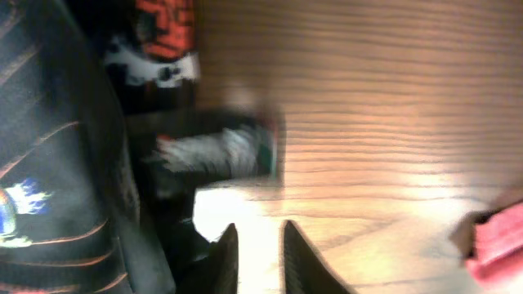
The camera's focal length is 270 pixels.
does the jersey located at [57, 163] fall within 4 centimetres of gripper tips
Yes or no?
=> No
